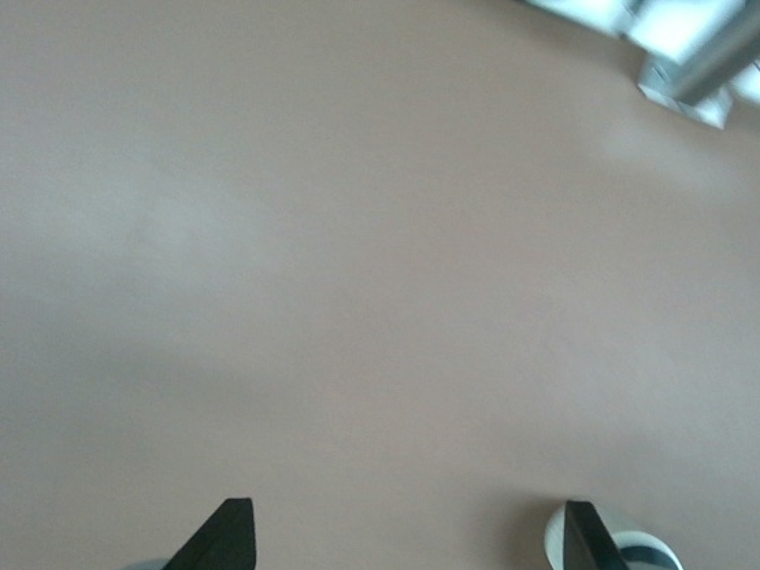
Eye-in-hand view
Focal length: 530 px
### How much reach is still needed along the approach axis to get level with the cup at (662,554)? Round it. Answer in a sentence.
The axial distance from the jaws to the cup at (662,554) is 0.22 m.

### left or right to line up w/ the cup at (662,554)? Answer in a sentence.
To grasp the cup at (662,554), the jaws have to slide right.

